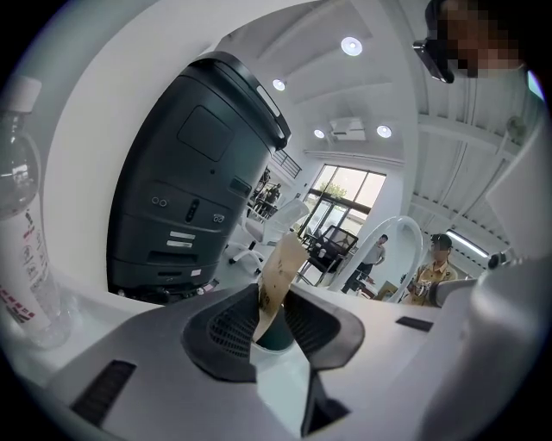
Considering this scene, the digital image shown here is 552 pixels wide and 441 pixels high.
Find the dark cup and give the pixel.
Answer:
(278,333)

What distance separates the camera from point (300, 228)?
584.8cm

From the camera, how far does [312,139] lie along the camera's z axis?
594.8cm

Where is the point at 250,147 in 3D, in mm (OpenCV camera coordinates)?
(-83, -274, 447)

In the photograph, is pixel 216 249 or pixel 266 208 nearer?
pixel 216 249

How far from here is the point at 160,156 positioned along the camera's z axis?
26.6 centimetres

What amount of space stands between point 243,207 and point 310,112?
621.6cm

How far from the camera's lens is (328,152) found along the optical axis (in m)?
5.468

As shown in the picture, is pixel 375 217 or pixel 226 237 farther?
pixel 375 217

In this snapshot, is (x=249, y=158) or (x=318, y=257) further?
(x=318, y=257)

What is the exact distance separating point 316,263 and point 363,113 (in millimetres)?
5264

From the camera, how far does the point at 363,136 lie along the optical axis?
12.793 ft

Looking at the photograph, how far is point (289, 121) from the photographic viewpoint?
5.019 metres

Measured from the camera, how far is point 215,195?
0.441 metres

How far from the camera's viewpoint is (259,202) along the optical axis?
4.650 meters

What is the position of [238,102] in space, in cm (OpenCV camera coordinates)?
(-10.9, -37.8, 32.2)

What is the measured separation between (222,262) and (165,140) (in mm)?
1089

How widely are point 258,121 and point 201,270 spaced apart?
674 mm
